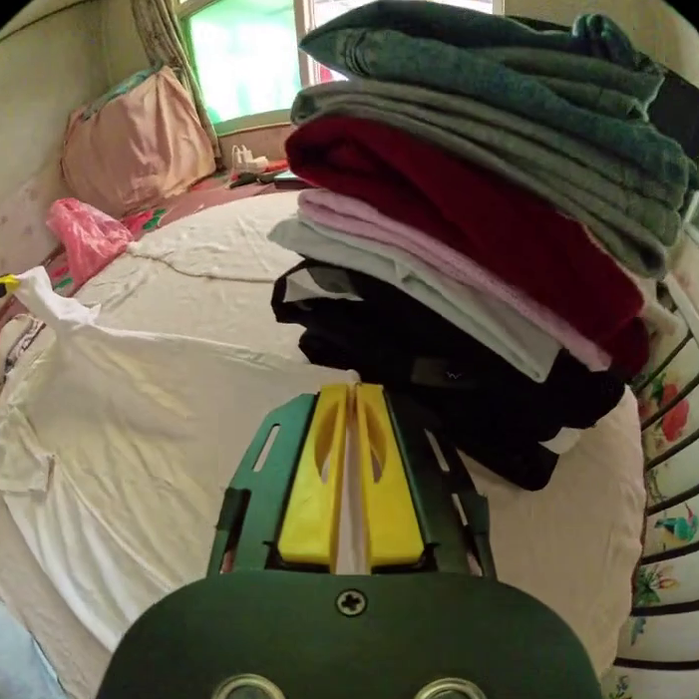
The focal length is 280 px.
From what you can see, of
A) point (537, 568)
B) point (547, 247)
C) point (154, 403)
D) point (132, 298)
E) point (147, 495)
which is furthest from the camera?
point (132, 298)

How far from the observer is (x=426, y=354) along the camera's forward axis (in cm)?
25.8

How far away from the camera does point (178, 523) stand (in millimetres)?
229

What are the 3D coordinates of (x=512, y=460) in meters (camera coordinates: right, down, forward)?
(0.172, 0.110, 0.248)

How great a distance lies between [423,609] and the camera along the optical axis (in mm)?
36

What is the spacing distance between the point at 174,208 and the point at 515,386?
63.85 inches

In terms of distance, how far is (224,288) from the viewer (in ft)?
1.625

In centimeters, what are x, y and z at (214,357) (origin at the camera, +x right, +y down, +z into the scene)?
(-19.7, 0.7, 38.3)

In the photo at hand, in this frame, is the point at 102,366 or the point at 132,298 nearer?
the point at 102,366

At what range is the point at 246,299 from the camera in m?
0.467

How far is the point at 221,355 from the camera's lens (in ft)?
1.260

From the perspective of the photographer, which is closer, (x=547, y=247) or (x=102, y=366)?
(x=547, y=247)

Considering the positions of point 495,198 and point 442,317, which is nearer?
point 495,198

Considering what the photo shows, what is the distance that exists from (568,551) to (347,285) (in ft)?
1.203

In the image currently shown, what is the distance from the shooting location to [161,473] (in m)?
0.266

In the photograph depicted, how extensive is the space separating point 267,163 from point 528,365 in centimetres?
162.2

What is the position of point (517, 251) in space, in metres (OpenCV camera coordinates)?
(0.107, -0.066, 0.158)

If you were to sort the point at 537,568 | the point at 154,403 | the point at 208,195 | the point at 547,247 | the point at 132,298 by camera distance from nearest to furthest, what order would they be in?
the point at 547,247 → the point at 537,568 → the point at 154,403 → the point at 132,298 → the point at 208,195

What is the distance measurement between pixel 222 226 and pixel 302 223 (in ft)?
1.810

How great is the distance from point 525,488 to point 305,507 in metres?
0.288

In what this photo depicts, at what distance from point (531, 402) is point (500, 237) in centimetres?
13.9

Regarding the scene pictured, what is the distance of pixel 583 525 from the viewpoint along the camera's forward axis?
208 millimetres

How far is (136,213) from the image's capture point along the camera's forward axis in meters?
1.304
